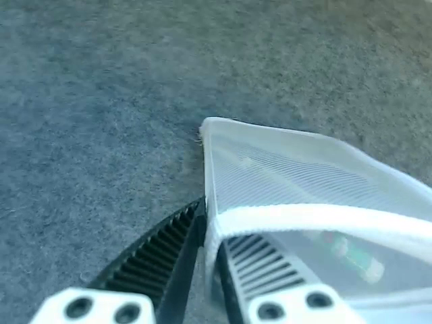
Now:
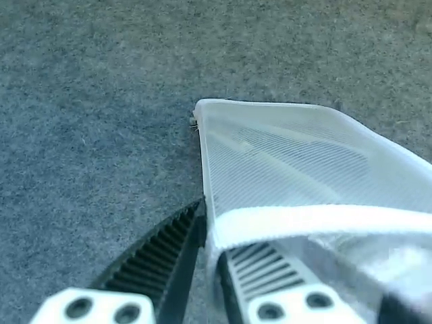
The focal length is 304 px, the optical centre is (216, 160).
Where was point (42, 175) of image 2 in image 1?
[70, 149]
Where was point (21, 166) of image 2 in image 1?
[52, 137]
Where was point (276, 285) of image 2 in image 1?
on the gripper
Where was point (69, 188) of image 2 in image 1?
[94, 167]
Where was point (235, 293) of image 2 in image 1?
on the gripper
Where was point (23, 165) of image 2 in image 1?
[54, 136]
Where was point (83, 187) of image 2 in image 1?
[108, 169]
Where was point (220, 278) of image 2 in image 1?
on the gripper
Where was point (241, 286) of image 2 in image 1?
on the gripper
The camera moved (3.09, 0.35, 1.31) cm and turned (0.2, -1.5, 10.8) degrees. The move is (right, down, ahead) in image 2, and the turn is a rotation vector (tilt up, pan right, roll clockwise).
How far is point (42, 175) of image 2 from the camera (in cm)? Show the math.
Match in image 1: (70, 149)
Lens distortion: small
Without the rotation = (70, 149) rotated by (-0.2, 1.5, -10.8) degrees = (80, 177)
Disparity in x = 80 - 42 = 38 px
Pixels from centre = 80 - 216 = -136 px
Depth = (focal length * move right - pixels from centre * move ahead) / disparity = (304 * 3.09 - (-136) * 1.31) / 38 = (939.36 - (-178.16)) / 38 = 1117.52 / 38 = 29.4 cm
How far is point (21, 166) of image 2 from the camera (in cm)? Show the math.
Match in image 1: (52, 137)
Lens distortion: small
Without the rotation = (52, 137) rotated by (-0.2, 1.5, -10.8) degrees = (61, 168)
Disparity in x = 61 - 21 = 40 px
Pixels from centre = 61 - 216 = -155 px
Depth = (focal length * move right - pixels from centre * move ahead) / disparity = (304 * 3.09 - (-155) * 1.31) / 40 = (939.36 - (-203.05)) / 40 = 1142.41 / 40 = 28.6 cm
